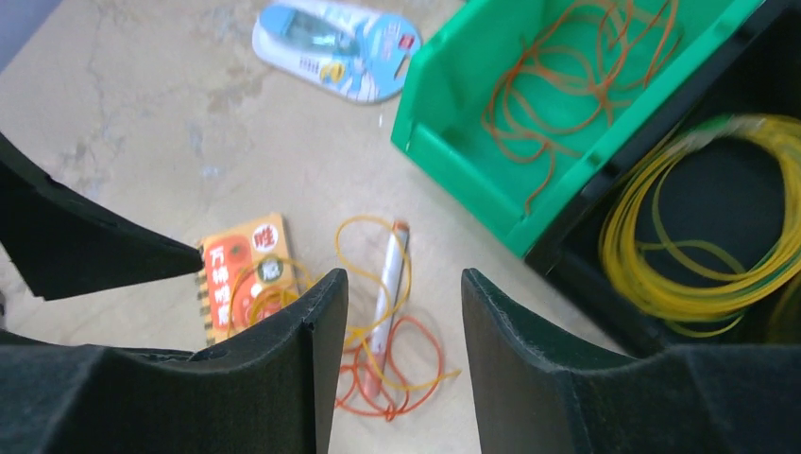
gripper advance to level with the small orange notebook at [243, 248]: 0.111 m
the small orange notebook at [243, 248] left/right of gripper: left
